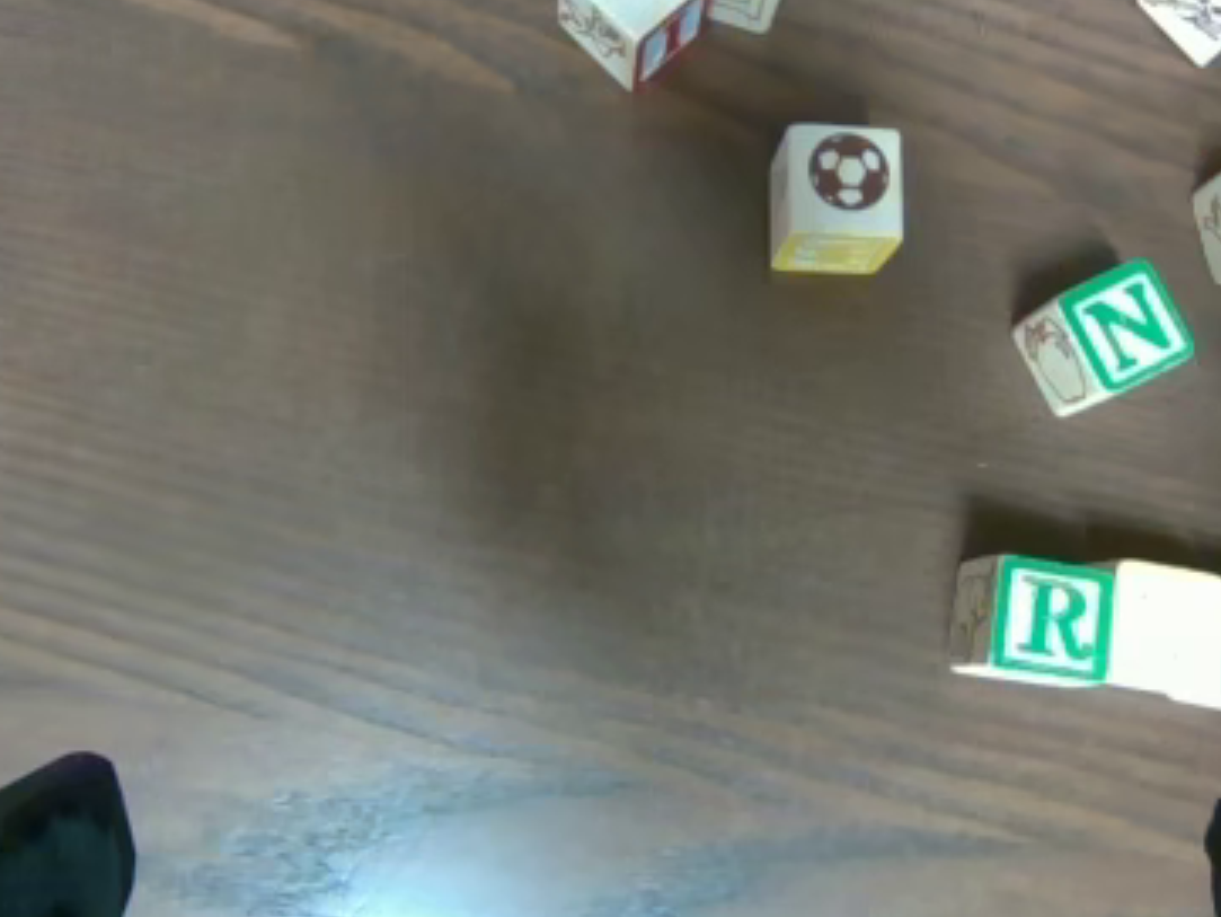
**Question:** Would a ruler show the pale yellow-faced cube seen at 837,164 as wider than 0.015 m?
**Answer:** yes

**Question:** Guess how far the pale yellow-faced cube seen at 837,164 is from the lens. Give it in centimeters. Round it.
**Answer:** 28 cm

